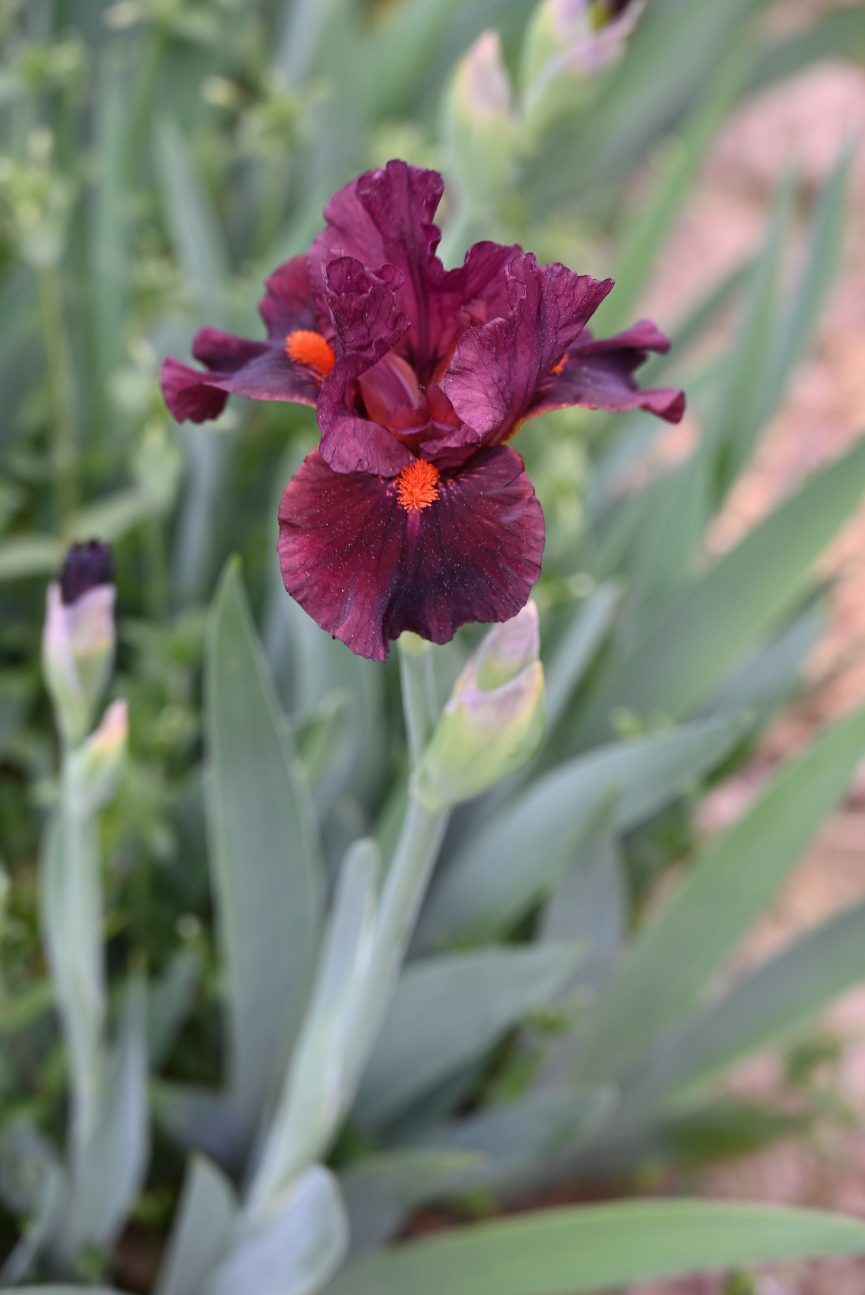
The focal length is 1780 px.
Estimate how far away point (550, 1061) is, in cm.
61.6
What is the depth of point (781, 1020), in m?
0.564
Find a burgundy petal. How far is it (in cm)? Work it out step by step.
Position in the image: (410, 551)
Opposite edges: (280, 561), (542, 538)
Size in the image = √((542 - 280)² + (561 - 538)²) = 263 px
Physical size ≈ 5.1 cm
Depth = focal length · physical size / size in the image = 1780 · 5.1 / 263 = 34.5 cm
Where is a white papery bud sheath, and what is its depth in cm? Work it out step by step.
Position in the image: (78, 655)
Opposite edges: (70, 745), (83, 593)
Size in the image = √((83 - 70)² + (745 - 593)²) = 153 px
Physical size ≈ 3.8 cm
Depth = focal length · physical size / size in the image = 1780 · 3.8 / 153 = 44.2 cm
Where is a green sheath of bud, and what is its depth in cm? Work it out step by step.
Position in the image: (487, 719)
Opposite edges: (435, 812), (536, 610)
Size in the image = √((536 - 435)² + (812 - 610)²) = 226 px
Physical size ≈ 4.9 cm
Depth = focal length · physical size / size in the image = 1780 · 4.9 / 226 = 38.6 cm
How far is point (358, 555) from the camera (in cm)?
34.3
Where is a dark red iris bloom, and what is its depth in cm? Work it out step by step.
Position in the image: (414, 411)
Opposite edges: (380, 659), (434, 174)
Size in the image = √((434 - 380)² + (659 - 174)²) = 488 px
Physical size ≈ 9.5 cm
Depth = focal length · physical size / size in the image = 1780 · 9.5 / 488 = 34.7 cm
